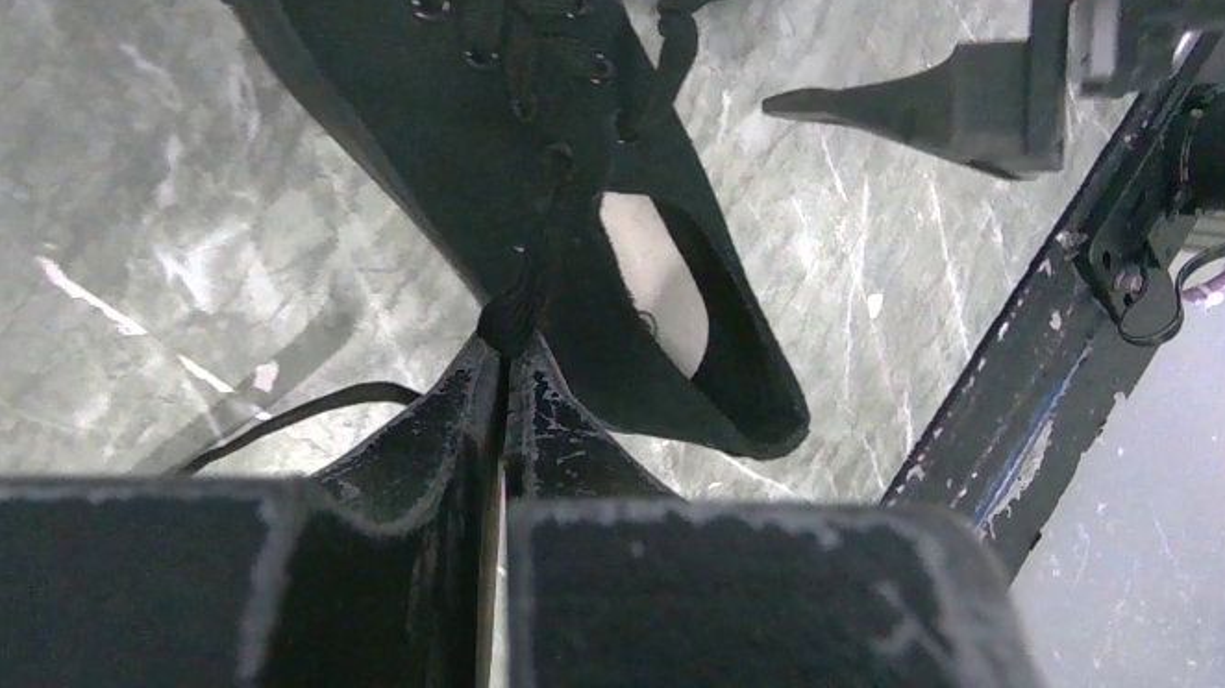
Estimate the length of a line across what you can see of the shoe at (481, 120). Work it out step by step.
Real size ≈ 7.4 cm
Opposite edges: (388, 191), (624, 13)
Size in pixels = sqrt((624 - 388)^2 + (191 - 13)^2) = 296 px
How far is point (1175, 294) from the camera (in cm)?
42.1
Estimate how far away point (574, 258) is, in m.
0.20
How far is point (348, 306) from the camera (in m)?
0.23
